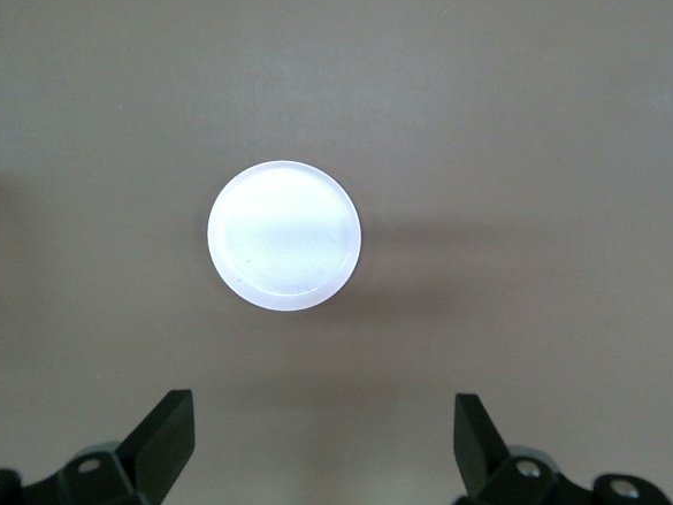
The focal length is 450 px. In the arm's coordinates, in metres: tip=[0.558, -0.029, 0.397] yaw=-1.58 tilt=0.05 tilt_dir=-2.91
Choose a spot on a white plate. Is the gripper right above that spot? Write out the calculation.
White plate: pixel (283, 222)
Where the gripper would land: (341, 237)
Gap right in the image ≈ -0.071 m
Gap up in the image ≈ 0.019 m
Image right, in the arm's axes = (cos(yaw), sin(yaw)) = (cos(-1.58), sin(-1.58)) = (-0.009, -1.000)
Image up, in the arm's axes = (-sin(yaw), cos(yaw)) = (1.000, -0.009)
Move = gap right × image right + gap up × image up = -0.071 × (-0.009, -1.000) + 0.019 × (1.000, -0.009) = (0.020, 0.071) m
Goal = tip + move = (0.558, -0.029) + (0.020, 0.071) = (0.578, 0.042) m
Length of the move = √(0.020² + 0.071²) = 0.074 m
Lined up (within 0.02 m)? 0.074 ≥ 0.02, so no
